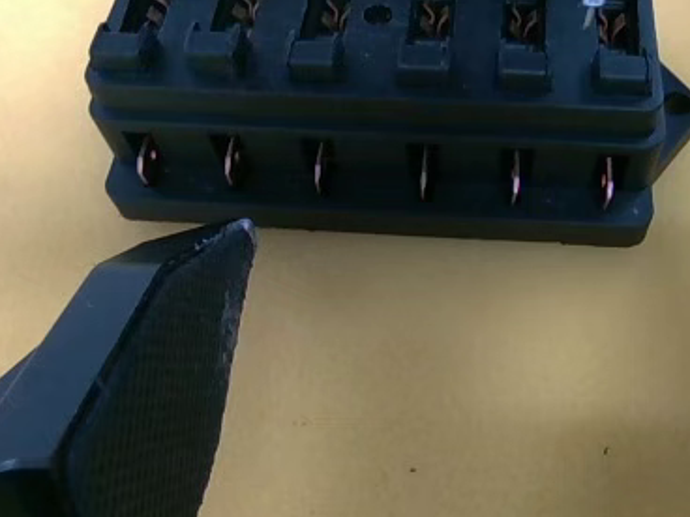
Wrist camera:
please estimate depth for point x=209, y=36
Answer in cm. about 11.1 centimeters
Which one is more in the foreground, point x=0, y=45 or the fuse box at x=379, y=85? the fuse box at x=379, y=85
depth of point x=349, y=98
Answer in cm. about 10.9 centimeters
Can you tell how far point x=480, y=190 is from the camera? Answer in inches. about 4.7 inches
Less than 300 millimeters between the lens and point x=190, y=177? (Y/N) Y
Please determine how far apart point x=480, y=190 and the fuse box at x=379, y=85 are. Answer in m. about 0.025 meters
